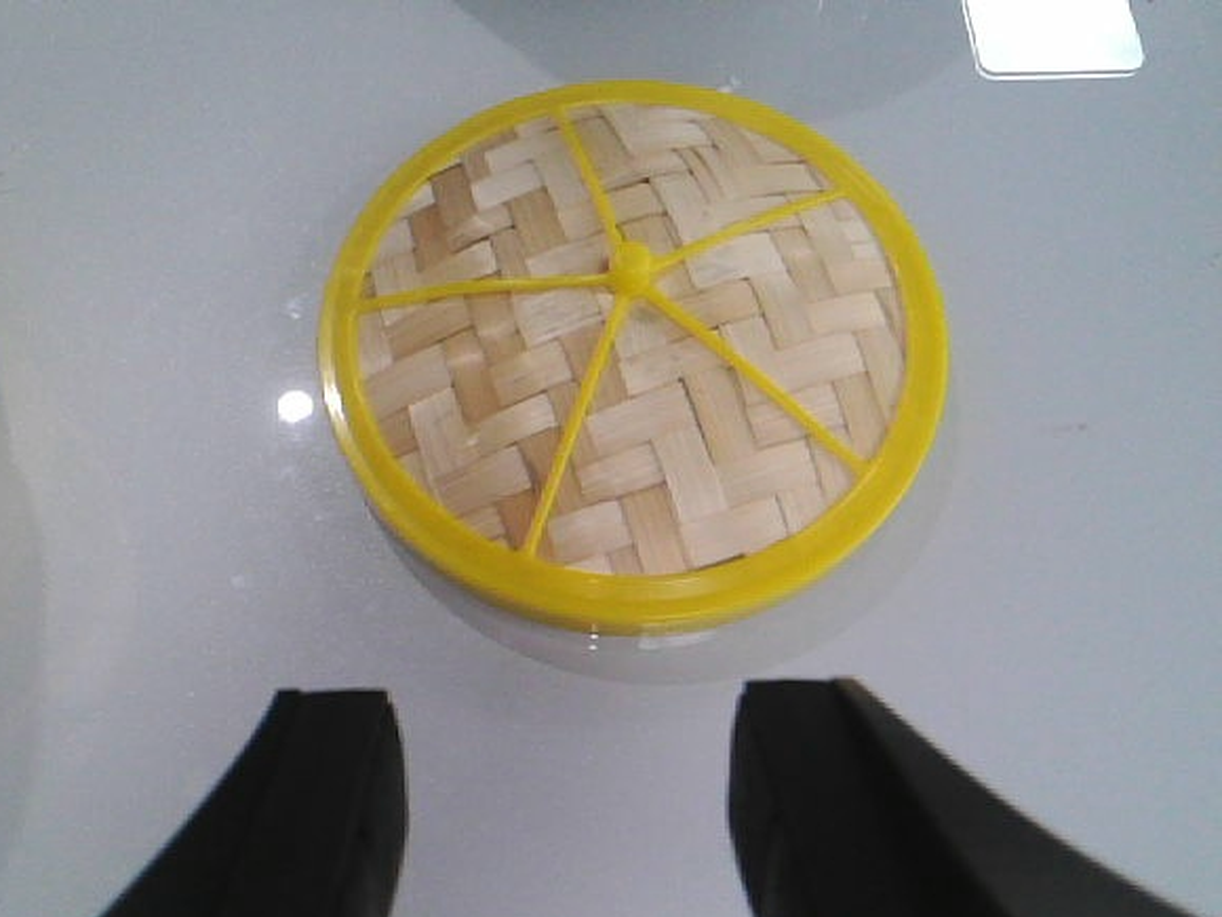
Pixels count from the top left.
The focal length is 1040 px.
Check whether the woven lid seen at (635, 342) measures more than 46 cm from side to side.
(1) No
(2) Yes
(1) No
Estimate the camera's range to the woven lid seen at (635, 342).
(1) 34.2 cm
(2) 16.3 cm
(1) 34.2 cm
